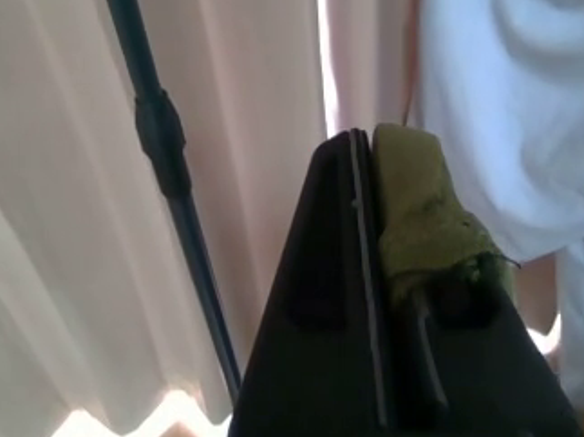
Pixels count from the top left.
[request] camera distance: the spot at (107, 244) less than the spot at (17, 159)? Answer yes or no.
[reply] no
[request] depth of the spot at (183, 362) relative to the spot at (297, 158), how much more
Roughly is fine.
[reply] 329 mm
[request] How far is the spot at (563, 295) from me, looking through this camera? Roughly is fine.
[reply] 688 mm
